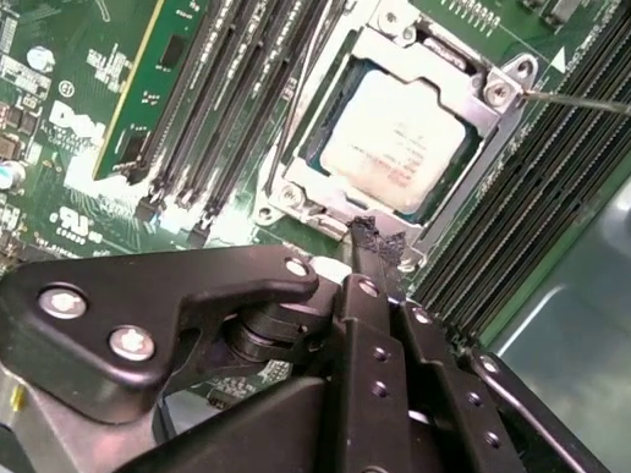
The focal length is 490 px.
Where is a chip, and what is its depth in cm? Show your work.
Position in the image: (394, 141)
Edges: (363, 193), (428, 85)
Size in the image = √((428 - 363)² + (193 - 85)²) = 126 px
Real size ≈ 4.4 cm
Distance from the camera = focal length · real size / size in the image = 490 · 4.4 / 126 = 17.1 cm
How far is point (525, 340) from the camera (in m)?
0.21
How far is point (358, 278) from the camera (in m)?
0.13
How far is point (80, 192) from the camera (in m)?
0.19
